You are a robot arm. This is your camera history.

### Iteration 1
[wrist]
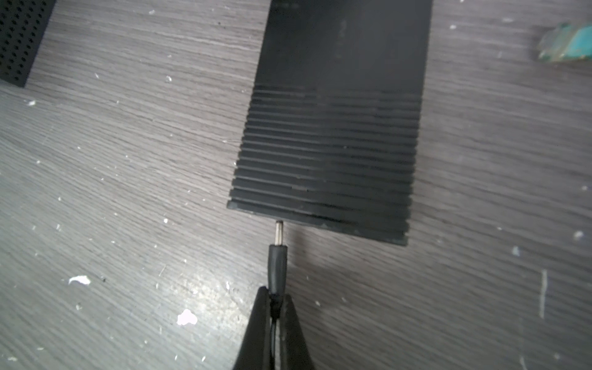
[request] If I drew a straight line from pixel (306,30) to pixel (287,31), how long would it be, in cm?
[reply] About 0.9 centimeters, straight-line.

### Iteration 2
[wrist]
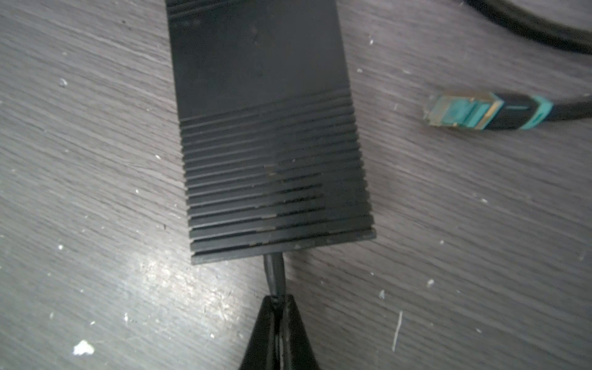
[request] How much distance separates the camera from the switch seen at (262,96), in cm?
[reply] I'd say 8.4 centimeters.
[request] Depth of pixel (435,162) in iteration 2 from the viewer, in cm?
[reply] Looks like 9.5 centimeters.
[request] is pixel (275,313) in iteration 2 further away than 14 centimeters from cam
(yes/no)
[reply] No.
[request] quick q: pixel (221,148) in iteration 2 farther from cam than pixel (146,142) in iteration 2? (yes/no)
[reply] No.
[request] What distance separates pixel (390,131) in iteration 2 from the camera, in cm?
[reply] Depth: 9.7 centimeters.
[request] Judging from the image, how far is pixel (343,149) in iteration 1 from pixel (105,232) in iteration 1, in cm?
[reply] Approximately 14.5 centimeters.
